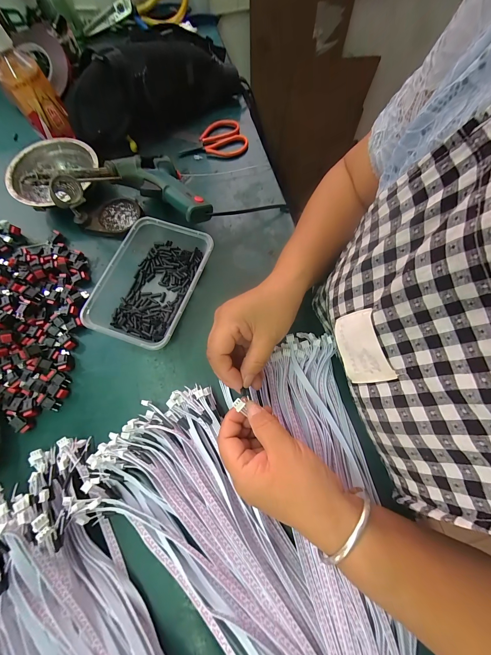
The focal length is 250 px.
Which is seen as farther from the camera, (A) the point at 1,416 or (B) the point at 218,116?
(B) the point at 218,116

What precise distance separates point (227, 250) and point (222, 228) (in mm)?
49

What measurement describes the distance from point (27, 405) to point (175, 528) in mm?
212

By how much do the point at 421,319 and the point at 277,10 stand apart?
697 millimetres

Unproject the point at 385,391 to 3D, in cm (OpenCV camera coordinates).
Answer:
(10.9, 4.9, 19.3)

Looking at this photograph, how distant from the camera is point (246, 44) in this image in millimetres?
535

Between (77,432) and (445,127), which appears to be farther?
(77,432)

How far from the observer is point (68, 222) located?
388 mm

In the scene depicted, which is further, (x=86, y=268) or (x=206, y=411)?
(x=86, y=268)

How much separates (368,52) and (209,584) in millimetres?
1011

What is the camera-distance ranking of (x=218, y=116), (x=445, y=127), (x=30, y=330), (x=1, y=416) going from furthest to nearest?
1. (x=218, y=116)
2. (x=30, y=330)
3. (x=1, y=416)
4. (x=445, y=127)

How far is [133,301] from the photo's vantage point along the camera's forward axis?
13.20 inches

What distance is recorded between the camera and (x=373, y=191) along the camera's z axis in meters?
0.27

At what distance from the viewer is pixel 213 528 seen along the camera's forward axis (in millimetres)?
234

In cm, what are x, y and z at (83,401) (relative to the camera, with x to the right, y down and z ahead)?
(-19.2, 8.7, 29.5)

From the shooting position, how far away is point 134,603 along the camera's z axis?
0.760 feet

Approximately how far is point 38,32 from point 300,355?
680 millimetres

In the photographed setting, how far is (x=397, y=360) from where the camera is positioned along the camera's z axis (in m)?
0.19

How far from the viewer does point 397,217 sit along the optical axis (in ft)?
0.61

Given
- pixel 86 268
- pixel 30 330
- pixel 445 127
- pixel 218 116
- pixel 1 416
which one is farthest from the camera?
pixel 218 116

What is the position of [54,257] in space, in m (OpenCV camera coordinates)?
(-0.266, -0.097, 0.347)

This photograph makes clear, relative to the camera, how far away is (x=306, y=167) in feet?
2.79

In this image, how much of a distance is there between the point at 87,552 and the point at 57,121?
0.58m
